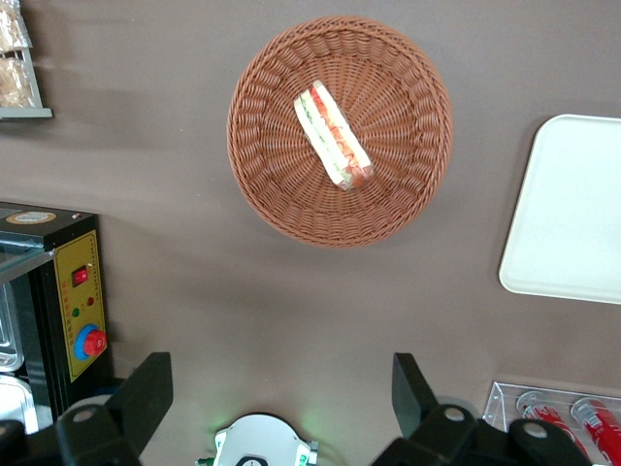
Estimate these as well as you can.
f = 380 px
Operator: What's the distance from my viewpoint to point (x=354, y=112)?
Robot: The distance from the camera to point (x=354, y=112) comes out to 20.4 inches.
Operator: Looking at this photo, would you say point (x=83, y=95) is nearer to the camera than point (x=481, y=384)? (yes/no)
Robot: Yes.
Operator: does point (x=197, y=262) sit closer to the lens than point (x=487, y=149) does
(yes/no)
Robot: No.
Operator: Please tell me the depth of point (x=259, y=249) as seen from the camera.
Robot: Point (x=259, y=249) is at a depth of 24.1 inches.
